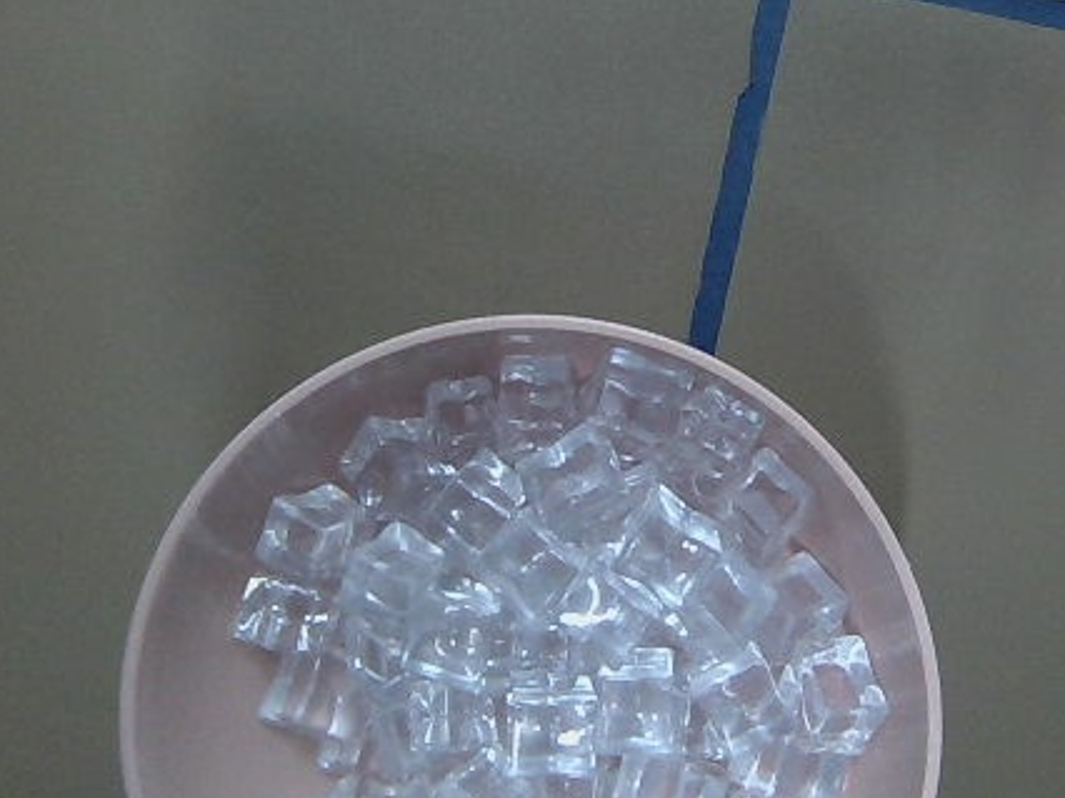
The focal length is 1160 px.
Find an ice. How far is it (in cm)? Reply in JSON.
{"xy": [306, 539], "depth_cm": 32.6}
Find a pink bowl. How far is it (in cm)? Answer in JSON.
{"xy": [223, 794], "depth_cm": 31.6}
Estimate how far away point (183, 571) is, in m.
0.293
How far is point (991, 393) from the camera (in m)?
0.378
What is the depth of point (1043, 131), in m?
0.377
